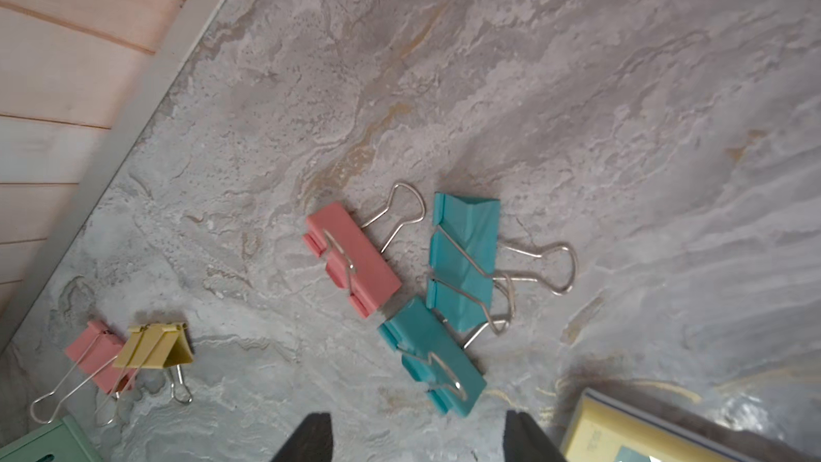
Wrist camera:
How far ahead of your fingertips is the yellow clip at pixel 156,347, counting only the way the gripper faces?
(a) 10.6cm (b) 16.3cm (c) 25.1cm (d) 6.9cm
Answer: a
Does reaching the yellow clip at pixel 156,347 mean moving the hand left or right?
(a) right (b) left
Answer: b
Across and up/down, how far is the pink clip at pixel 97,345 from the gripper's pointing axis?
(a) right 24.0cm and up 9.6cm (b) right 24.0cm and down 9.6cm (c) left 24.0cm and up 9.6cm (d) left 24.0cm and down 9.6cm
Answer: d
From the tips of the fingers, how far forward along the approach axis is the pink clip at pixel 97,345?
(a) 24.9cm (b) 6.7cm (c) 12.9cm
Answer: c
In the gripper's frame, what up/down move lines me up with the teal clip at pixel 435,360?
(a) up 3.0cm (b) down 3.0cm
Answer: b
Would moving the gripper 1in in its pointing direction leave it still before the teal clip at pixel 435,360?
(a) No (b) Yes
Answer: b
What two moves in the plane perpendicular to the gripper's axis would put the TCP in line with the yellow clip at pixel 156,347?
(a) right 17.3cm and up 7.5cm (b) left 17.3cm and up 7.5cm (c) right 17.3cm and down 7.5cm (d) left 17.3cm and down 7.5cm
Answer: d
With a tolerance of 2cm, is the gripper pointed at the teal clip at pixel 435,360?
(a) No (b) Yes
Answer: a
